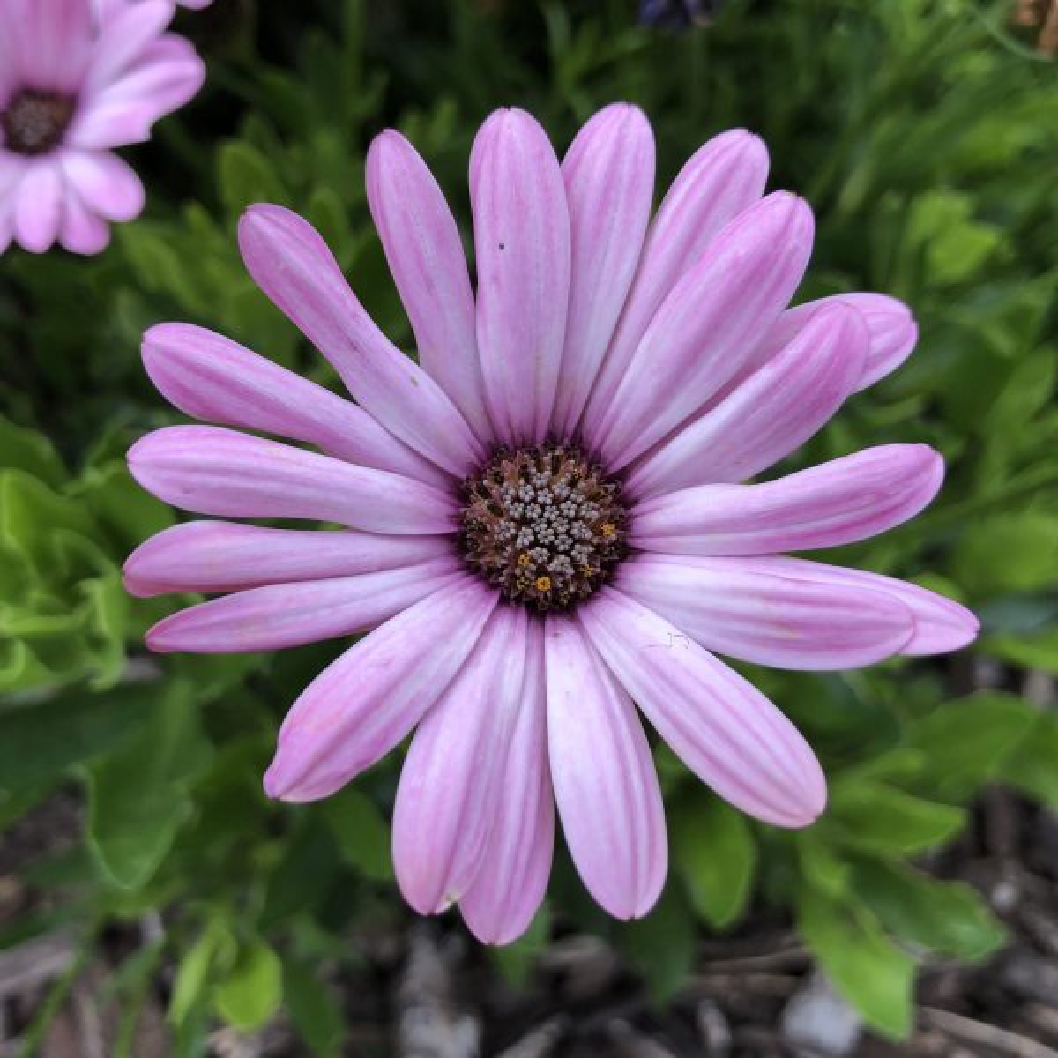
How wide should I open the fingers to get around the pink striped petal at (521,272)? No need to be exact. 7 mm
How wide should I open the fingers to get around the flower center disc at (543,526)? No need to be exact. 13 mm
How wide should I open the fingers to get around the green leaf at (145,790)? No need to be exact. 9 mm
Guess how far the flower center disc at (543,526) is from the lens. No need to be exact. 158 mm
